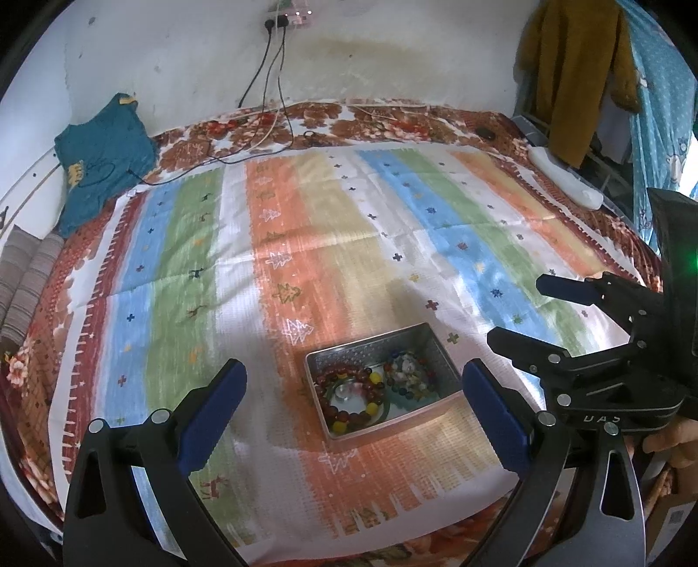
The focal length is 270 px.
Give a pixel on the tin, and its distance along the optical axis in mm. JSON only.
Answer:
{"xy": [439, 349], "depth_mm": 267}

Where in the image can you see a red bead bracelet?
(349,393)

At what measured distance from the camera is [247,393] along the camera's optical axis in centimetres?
26.2

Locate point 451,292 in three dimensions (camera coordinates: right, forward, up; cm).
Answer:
(14.9, 39.1, -0.8)

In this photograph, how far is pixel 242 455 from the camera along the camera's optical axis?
0.22m

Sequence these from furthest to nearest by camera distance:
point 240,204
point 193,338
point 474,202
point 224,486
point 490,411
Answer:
point 474,202 → point 240,204 → point 193,338 → point 224,486 → point 490,411

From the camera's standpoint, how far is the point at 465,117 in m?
0.96

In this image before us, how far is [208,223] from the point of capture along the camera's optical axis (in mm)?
460

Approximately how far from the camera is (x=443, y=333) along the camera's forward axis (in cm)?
33.9

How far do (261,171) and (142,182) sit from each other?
40.1 cm

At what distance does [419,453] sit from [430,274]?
0.882 ft

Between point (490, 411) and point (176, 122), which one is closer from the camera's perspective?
point (490, 411)

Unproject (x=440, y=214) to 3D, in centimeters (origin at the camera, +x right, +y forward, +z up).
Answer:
(18.3, 53.2, 15.4)

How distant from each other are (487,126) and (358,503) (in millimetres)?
1321

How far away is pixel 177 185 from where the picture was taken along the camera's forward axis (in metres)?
0.56

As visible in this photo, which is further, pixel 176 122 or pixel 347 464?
pixel 176 122

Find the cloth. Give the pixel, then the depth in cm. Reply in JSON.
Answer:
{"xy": [311, 230], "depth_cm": 46.6}

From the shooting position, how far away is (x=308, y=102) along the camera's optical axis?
2.753 ft

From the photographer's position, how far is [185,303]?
1.115ft

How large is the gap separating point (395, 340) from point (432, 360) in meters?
0.05
